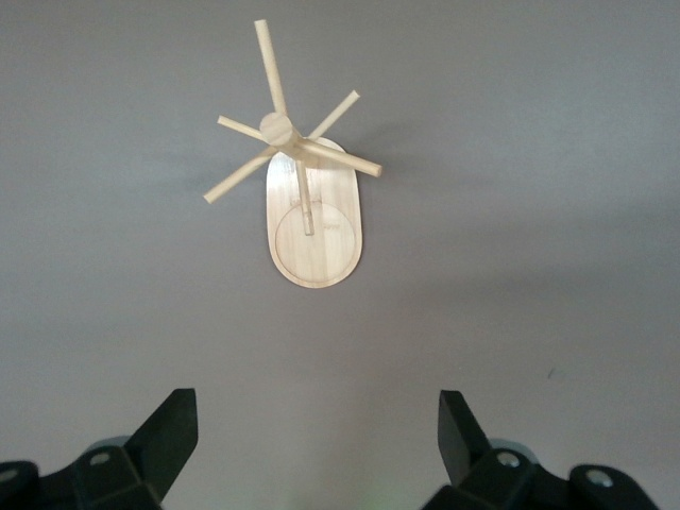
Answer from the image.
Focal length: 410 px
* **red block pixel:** can't see any red block
